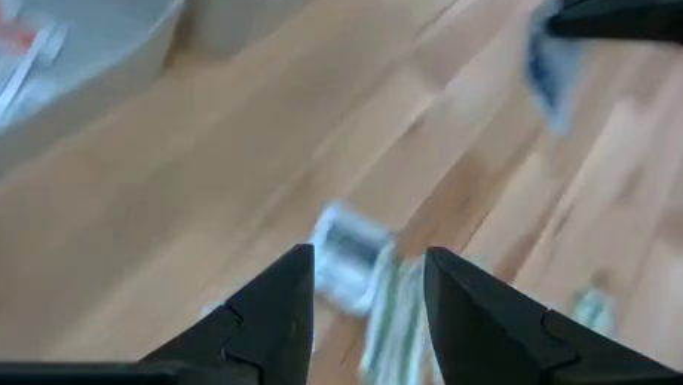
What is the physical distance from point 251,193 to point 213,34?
100 mm

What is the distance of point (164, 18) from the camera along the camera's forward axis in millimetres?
231

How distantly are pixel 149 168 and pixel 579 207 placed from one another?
1.090ft

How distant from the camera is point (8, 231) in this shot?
9.23 inches

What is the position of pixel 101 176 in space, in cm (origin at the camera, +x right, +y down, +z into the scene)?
(-13.2, -0.9, 26.0)

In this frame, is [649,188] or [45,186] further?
[649,188]

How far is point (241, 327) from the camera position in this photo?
0.221 feet

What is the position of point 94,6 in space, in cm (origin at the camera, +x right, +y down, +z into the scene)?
(-15.1, -11.3, 28.6)

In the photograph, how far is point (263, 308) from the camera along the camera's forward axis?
74 millimetres

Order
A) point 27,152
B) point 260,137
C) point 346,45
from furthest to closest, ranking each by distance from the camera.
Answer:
point 346,45 > point 260,137 > point 27,152

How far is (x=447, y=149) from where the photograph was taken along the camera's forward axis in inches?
14.32

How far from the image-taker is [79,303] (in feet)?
0.778

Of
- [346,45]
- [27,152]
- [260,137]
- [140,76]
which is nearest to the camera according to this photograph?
[27,152]

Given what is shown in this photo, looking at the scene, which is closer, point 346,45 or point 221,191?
point 221,191

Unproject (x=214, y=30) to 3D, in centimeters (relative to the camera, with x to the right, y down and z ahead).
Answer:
(-7.7, -9.8, 28.8)

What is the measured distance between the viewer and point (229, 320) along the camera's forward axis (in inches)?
2.75

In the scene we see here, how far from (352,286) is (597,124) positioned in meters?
0.297

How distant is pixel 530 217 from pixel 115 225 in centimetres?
29.3

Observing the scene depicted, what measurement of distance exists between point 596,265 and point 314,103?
0.257 metres

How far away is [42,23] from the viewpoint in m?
0.266

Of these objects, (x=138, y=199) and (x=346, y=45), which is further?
(x=346, y=45)

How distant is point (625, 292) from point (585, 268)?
0.043 meters

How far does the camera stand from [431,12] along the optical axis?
405 millimetres
